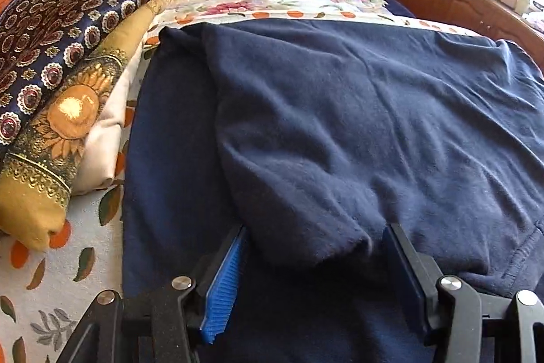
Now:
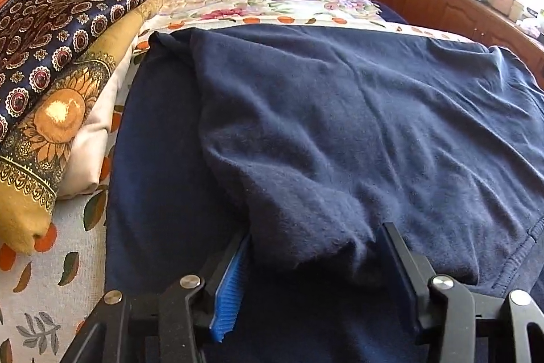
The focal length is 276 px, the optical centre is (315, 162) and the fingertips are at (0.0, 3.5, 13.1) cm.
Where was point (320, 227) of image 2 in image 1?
[335, 226]
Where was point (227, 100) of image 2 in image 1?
[243, 95]
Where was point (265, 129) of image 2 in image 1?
[281, 124]
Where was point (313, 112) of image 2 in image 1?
[327, 106]
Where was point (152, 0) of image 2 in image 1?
out of view
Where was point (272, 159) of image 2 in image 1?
[289, 154]
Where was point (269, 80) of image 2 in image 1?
[284, 74]
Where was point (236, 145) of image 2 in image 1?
[253, 141]
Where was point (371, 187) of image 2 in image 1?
[385, 180]
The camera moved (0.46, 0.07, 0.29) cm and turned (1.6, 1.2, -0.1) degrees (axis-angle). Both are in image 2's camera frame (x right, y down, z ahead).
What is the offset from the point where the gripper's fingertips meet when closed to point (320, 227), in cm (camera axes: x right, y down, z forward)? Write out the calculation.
Match in image 1: (335, 226)
Lens distortion: small
Without the rotation = (335, 226) rotated by (-1.6, -1.2, 0.1) degrees = (329, 234)
Disparity in x = 329 - 320 = 9 px, too small to triangulate
Estimated depth: about 10.9 cm
Right of the camera = (x - centre x) * depth / focal length = (320 - 315) * 10.9 / 276 = 0.2 cm
Down from the camera = (y - centre y) * depth / focal length = (227 - 162) * 10.9 / 276 = 2.6 cm
Offset = (right, down, depth) - fingertips = (0.2, 2.6, 10.9) - (0.0, 3.5, 13.1) = (0.2, -0.9, -2.2) cm
Would the fingertips close on that exact spot? maybe
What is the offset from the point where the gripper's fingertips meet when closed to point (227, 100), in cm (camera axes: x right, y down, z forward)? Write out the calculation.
Match in image 1: (243, 95)
Lens distortion: small
Without the rotation = (243, 95) rotated by (-1.6, -1.2, 0.1) degrees = (237, 103)
Disparity in x = 237 - 227 = 10 px
Pixels from centre = 237 - 315 = -78 px
Depth = (focal length * move right - pixels from centre * move ahead) / disparity = (276 * 0.46 - (-78) * 0.29) / 10 = (126.96 - (-22.62)) / 10 = 149.58 / 10 = 15.0 cm
Right of the camera: about -5.1 cm
Down from the camera: about -3.6 cm
Offset = (right, down, depth) - fingertips = (-5.1, -3.6, 15.0) - (0.0, 3.5, 13.1) = (-5.1, -7.1, 1.9) cm
Would the fingertips close on that exact spot? no
